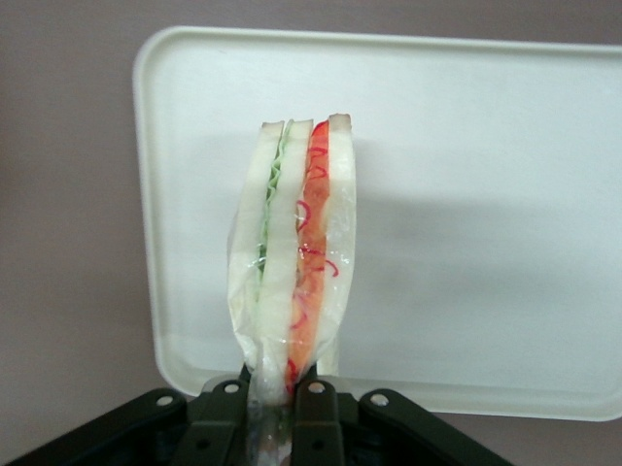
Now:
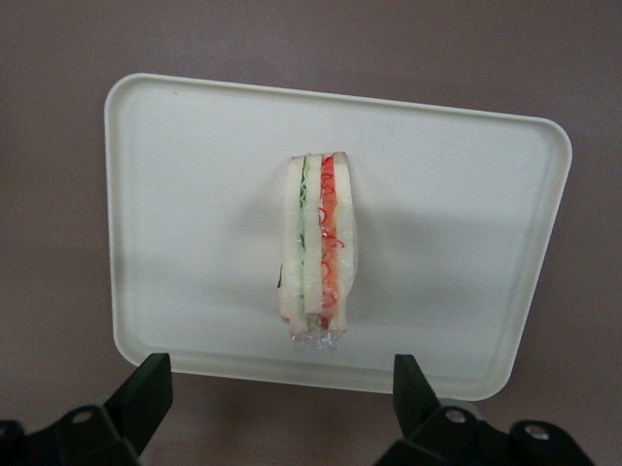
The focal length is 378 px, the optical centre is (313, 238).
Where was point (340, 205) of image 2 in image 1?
moved
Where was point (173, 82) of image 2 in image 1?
[218, 36]
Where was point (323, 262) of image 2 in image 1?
moved
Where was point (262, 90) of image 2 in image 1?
[332, 40]
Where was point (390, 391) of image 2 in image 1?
[489, 409]
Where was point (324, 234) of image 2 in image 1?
moved
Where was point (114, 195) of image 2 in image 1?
[149, 186]
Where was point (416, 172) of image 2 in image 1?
[530, 136]
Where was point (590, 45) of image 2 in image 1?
out of view
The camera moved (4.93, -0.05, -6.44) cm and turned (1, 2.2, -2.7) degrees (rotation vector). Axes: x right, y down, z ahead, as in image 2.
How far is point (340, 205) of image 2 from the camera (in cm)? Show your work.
Match in image 1: it moved, so can't triangulate
Estimated depth ≈ 27.3 cm
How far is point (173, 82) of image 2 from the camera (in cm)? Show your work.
Match in image 1: (218, 36)
Lens distortion: small
With the camera's turn undone = (218, 36) rotated by (-1, -2.2, 2.7) degrees = (213, 38)
Shift in y = 38 - 82 = -44 px
Pixels from centre = 38 - 238 = -200 px
Depth = (focal length × move down - pixels from centre × move ahead) / shift = (378 × (-0.05) - (-200) × (-6.44)) / (-44) = (-18.9 - 1288) / (-44) = -1306.9 / (-44) = 29.7 cm
